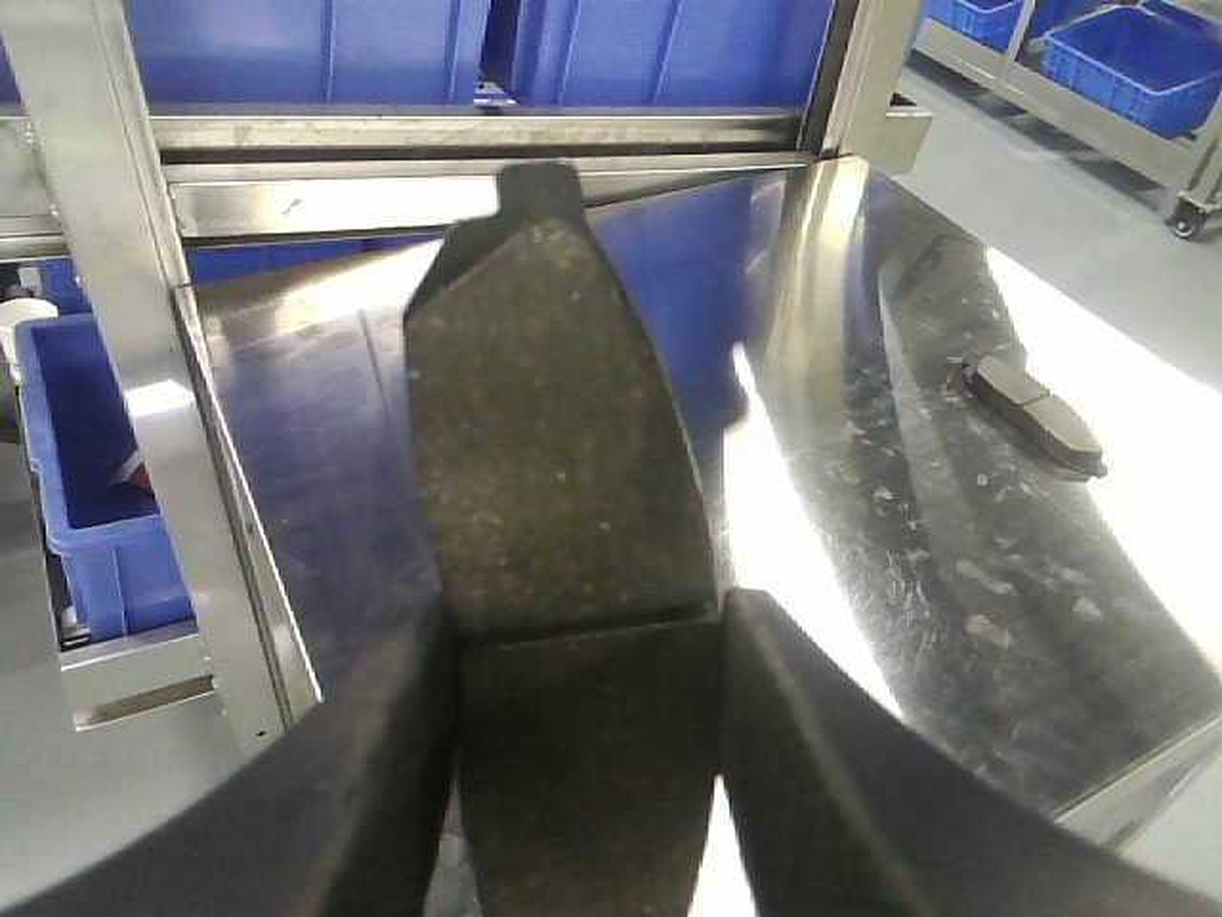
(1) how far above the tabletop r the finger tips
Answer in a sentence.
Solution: The drop is 28.3 centimeters.
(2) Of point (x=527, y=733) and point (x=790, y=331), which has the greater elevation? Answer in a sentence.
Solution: It's point (x=527, y=733).
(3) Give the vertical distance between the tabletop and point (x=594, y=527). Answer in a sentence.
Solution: It's 30.0 centimeters up.
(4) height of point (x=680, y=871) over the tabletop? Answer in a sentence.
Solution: It's 25.8 centimeters up.
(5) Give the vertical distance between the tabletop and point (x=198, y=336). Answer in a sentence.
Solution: It's 0.0 centimeters up.
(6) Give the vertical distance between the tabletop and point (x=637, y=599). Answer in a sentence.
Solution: Its height is 29.2 centimeters.
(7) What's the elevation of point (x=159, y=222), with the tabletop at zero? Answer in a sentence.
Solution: It's 5.4 centimeters up.
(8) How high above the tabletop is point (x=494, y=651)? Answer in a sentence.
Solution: Its height is 28.5 centimeters.
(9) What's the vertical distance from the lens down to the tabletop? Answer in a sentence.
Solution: The camera is at 38.5 centimeters.
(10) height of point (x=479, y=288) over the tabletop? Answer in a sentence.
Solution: Its height is 32.5 centimeters.
